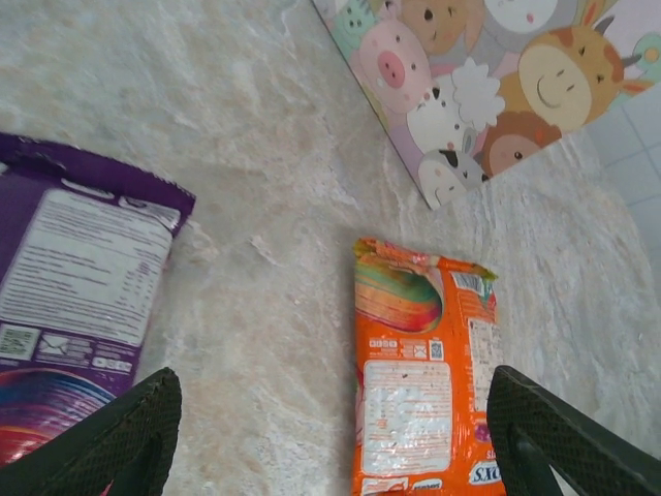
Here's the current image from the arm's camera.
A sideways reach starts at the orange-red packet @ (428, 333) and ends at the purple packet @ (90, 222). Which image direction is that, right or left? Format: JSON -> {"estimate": "left"}
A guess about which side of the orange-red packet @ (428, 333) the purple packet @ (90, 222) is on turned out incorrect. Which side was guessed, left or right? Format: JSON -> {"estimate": "right"}
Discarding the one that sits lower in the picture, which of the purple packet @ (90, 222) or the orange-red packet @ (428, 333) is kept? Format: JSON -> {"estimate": "the purple packet"}
